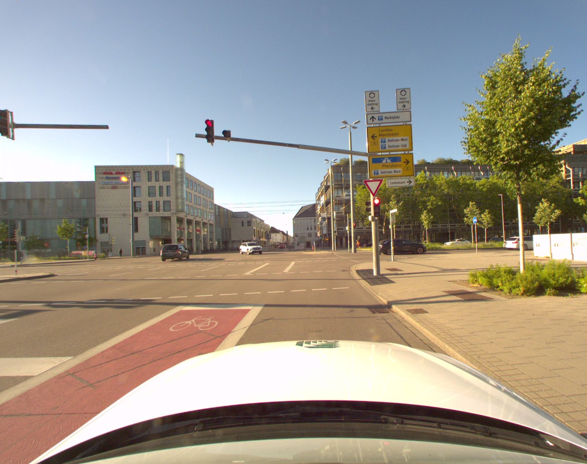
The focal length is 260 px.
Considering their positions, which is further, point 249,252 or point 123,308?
point 249,252

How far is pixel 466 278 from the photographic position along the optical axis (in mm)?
8229

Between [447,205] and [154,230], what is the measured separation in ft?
221

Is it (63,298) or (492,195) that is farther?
(492,195)

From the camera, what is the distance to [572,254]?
42.2 ft

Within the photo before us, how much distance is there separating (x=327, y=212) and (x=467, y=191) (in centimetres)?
3162

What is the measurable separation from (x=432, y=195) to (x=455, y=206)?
816cm

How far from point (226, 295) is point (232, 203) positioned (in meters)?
27.8

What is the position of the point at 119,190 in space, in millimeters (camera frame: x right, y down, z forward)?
(-39794, -9328, 64519)

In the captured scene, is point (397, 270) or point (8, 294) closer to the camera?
point (8, 294)

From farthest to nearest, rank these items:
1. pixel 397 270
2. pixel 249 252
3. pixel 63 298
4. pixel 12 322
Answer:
pixel 249 252
pixel 397 270
pixel 63 298
pixel 12 322

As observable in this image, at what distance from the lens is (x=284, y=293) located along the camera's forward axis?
777 centimetres

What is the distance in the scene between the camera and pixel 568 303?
477 cm

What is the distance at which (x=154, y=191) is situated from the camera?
64.5 metres

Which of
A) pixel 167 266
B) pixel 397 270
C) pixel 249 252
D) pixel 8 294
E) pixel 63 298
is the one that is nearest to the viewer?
pixel 63 298

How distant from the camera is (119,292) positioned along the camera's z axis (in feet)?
29.5

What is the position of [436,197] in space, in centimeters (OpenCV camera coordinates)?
(3103, -725, 5454)

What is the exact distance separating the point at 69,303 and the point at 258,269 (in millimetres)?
8852

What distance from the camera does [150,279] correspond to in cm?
1210

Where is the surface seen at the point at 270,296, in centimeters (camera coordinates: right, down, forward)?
(-61, 181, 747)

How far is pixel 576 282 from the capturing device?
18.5ft

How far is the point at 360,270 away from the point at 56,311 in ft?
36.0

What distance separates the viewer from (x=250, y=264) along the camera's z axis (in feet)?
64.4
